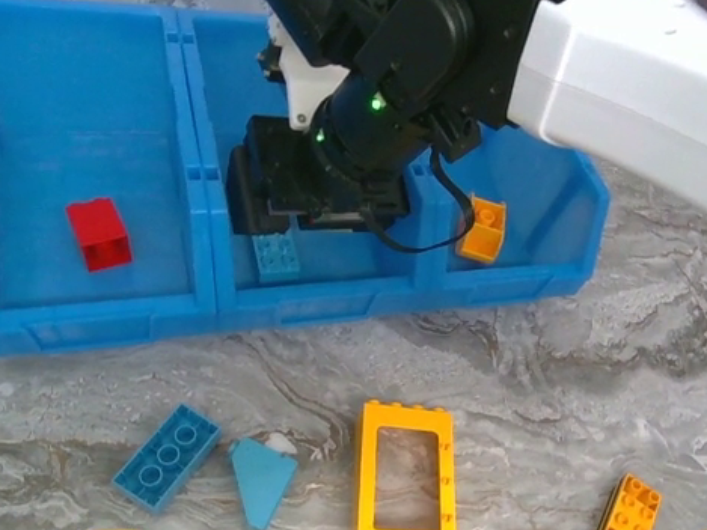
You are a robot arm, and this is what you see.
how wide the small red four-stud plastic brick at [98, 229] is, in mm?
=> The real width of the small red four-stud plastic brick at [98, 229] is roughly 31 millimetres.
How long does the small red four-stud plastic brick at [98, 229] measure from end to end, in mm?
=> The span of the small red four-stud plastic brick at [98, 229] along its longest direction is 48 millimetres.
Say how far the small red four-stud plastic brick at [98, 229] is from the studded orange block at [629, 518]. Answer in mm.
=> The straight-line distance between the small red four-stud plastic brick at [98, 229] and the studded orange block at [629, 518] is 435 millimetres.
